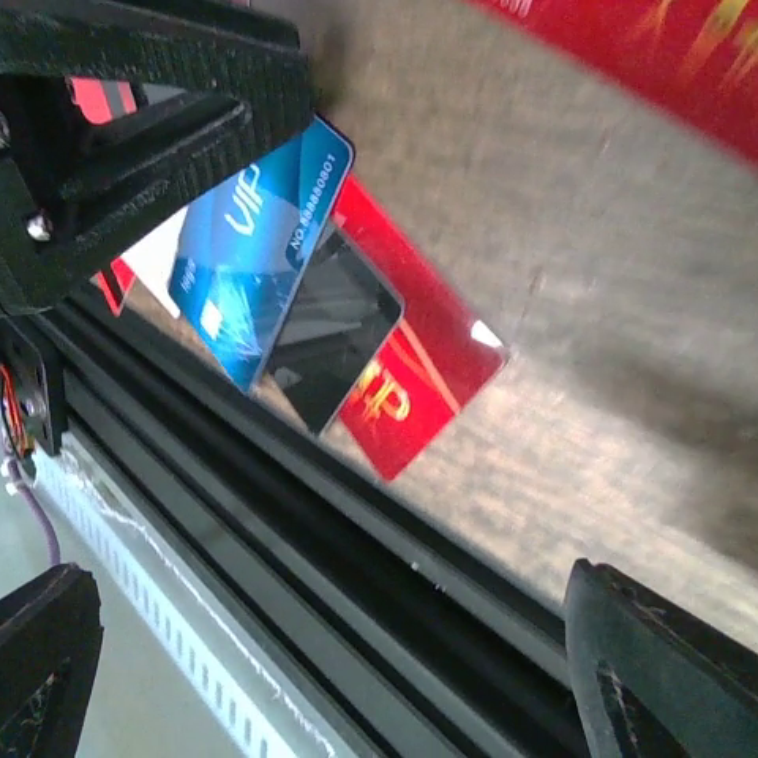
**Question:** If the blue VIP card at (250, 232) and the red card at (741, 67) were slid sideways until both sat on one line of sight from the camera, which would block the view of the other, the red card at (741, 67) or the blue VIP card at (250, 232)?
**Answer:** The red card.

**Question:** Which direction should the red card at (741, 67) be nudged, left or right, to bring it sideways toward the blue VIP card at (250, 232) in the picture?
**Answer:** Left.

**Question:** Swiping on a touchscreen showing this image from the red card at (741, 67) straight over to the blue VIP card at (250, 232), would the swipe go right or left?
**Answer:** Left.

